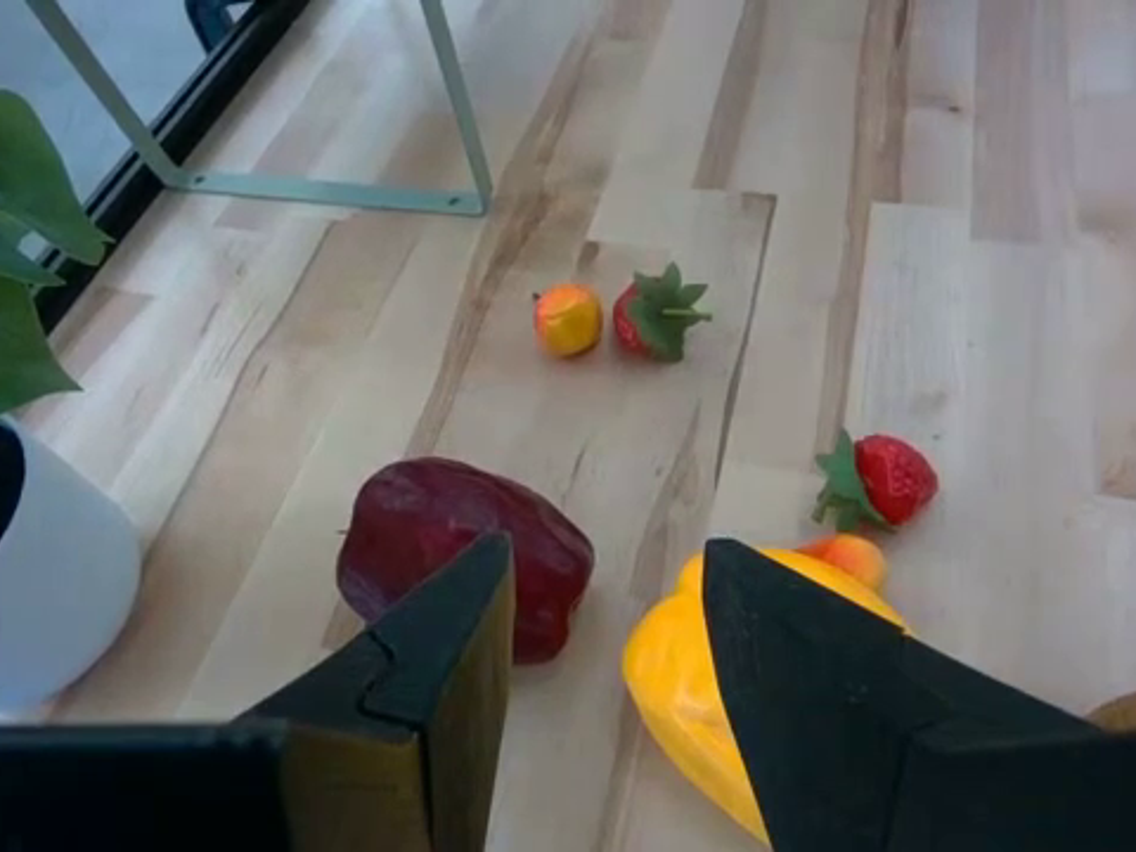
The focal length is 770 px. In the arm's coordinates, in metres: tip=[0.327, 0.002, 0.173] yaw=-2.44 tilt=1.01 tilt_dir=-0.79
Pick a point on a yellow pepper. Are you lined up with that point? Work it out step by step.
Yellow pepper: pixel (666, 661)
Spot straight below the gripper: (634, 812)
Error right in the image ~ 0.011 m
Error up in the image ~ 0.026 m
Image right, in the arm's axes = (cos(yaw), sin(yaw)) = (cos(-2.44), sin(-2.44)) = (-0.764, -0.645)
Image up, in the arm's axes = (-sin(yaw), cos(yaw)) = (0.645, -0.764)
Move = error right * image right + error up * image up = 0.011 * (-0.764, -0.645) + 0.026 * (0.645, -0.764) = (0.008, -0.027) m
Goal = tip + move = (0.327, 0.002) + (0.008, -0.027) = (0.335, -0.025) m
Length of the move = sqrt(0.008**2 + (-0.027)**2) = 0.028 m
Lined up (within 0.02 m)? 0.028 >= 0.02, so no
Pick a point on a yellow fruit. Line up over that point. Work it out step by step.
Yellow fruit: pixel (566, 320)
Spot straight below the gripper: (634, 812)
Error right in the image ~ -0.015 m
Error up in the image ~ 0.184 m
Image right, in the arm's axes = (cos(yaw), sin(yaw)) = (cos(-2.44), sin(-2.44)) = (-0.764, -0.645)
Image up, in the arm's axes = (-sin(yaw), cos(yaw)) = (0.645, -0.764)
Move = error right * image right + error up * image up = -0.015 * (-0.764, -0.645) + 0.184 * (0.645, -0.764) = (0.130, -0.131) m
Goal = tip + move = (0.327, 0.002) + (0.130, -0.131) = (0.457, -0.129) m
Length of the move = sqrt(0.130**2 + (-0.131)**2) = 0.185 m
Lined up already (within 0.02 m)? 0.185 >= 0.02, so no
